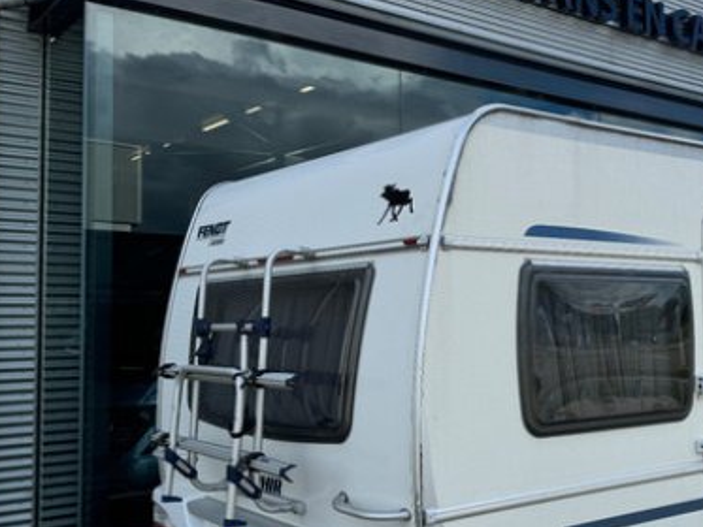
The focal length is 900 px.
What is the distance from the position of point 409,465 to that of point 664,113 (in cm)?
821

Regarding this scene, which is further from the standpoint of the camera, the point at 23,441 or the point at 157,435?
the point at 23,441

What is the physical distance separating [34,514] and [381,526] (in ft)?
14.4

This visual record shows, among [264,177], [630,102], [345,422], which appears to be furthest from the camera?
[630,102]

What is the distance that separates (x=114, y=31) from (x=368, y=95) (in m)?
2.26

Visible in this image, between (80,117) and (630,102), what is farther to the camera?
(630,102)

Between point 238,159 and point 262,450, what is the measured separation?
376cm

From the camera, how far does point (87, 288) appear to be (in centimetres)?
644

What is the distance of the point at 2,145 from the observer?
6895 millimetres

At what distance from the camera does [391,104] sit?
804cm

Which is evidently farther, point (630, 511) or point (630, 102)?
point (630, 102)

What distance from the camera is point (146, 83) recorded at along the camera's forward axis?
6766 millimetres

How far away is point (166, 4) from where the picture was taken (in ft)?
21.9

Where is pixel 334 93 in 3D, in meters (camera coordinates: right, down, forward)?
(-0.13, -1.45, 7.72)

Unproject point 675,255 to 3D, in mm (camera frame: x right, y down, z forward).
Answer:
(1458, -38, 3924)

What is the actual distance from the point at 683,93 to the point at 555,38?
1.81 meters

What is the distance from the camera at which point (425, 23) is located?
8.51 metres

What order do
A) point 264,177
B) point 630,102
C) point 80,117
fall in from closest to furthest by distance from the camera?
point 264,177
point 80,117
point 630,102

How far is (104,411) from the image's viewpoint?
646 cm

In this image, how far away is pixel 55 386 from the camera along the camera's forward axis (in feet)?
21.9

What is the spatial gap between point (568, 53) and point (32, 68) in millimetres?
5821

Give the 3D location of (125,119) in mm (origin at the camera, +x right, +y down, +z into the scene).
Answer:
(-1594, -1028, 6650)

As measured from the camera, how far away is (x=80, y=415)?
6488 millimetres
